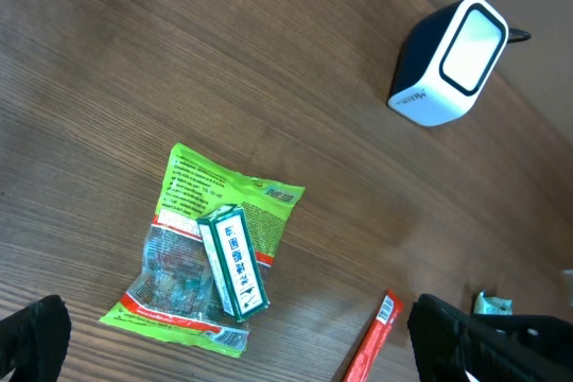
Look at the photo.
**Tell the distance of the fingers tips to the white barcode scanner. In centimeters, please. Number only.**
41.1

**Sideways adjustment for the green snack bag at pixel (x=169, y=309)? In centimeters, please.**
5.8 to the left

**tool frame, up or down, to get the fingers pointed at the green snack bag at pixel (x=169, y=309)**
down

